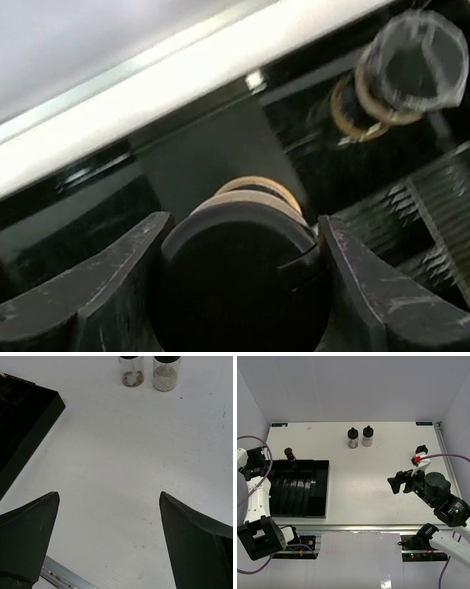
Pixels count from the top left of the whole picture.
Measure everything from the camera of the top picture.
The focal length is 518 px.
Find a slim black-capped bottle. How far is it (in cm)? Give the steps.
Location: (239, 302)
Edges: (165, 347), (317, 233)
Apparent span = sqrt((317 - 165)^2 + (347 - 233)^2) = 190 px
Real span ≈ 4.2 cm
Depth = focal length * real span / apparent span = 518 * 4.2 / 190 = 11.5 cm
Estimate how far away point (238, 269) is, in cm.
11.2
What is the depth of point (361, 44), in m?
0.316
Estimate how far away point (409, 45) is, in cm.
21.3
